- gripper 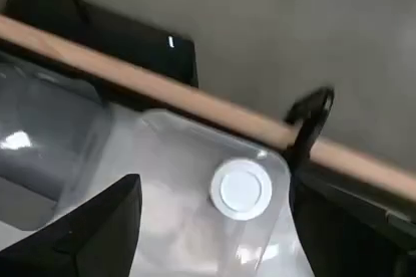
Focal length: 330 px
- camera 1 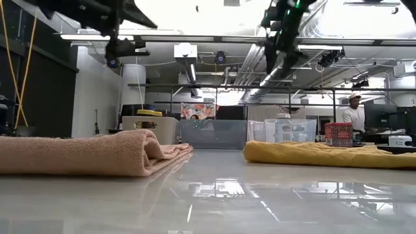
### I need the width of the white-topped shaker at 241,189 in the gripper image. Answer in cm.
4.4 cm.

